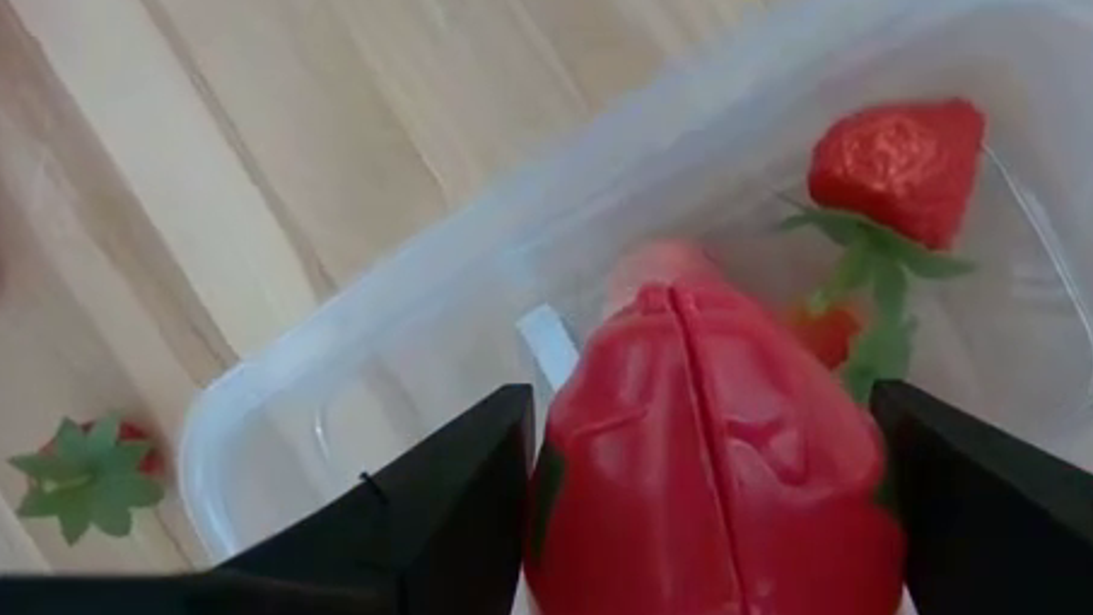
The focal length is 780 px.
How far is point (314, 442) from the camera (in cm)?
24.1
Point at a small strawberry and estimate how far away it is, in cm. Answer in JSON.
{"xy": [891, 167], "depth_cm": 14.0}
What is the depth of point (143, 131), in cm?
23.2
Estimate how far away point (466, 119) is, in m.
0.198
